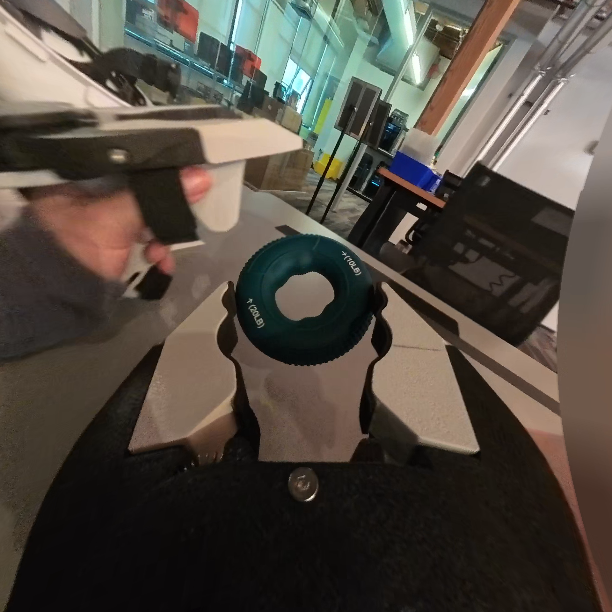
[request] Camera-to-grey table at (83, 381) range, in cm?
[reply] 15 cm
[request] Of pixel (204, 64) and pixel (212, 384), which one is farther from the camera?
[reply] Pixel (204, 64)
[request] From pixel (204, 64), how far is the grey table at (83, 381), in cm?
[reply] 596 cm
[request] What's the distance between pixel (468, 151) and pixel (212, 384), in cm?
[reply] 460 cm
